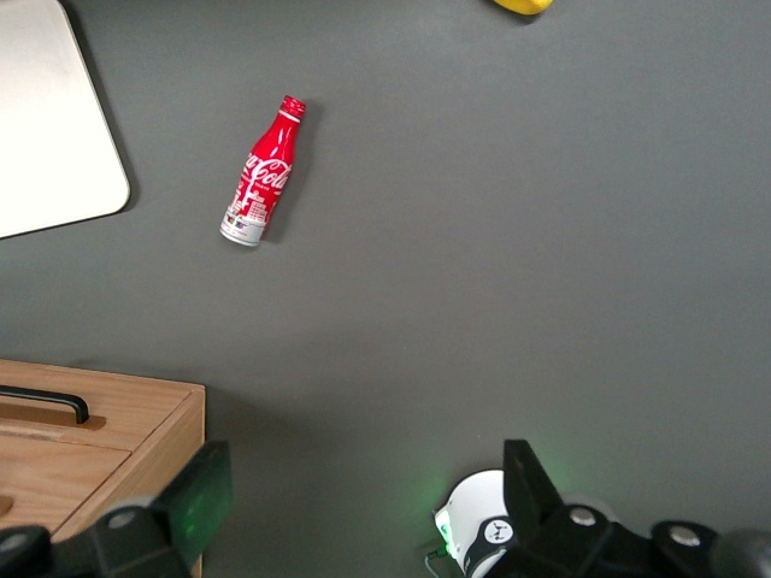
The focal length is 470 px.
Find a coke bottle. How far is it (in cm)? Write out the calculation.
Location: (262, 176)
Endpoints: (237, 244), (295, 98)
Size in pixels = sqrt((295 - 237)^2 + (244 - 98)^2) = 157 px
True size: about 19.0 cm
Distance from the camera = focal length * true size / size in pixels = 470 * 19.0 / 157 = 56.9 cm
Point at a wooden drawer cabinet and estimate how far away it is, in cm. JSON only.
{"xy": [84, 444], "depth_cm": 52.4}
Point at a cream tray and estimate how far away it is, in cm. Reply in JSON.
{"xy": [49, 119], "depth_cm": 58.7}
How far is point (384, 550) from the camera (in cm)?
76.1
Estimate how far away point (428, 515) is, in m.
0.742
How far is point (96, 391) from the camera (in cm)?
62.5
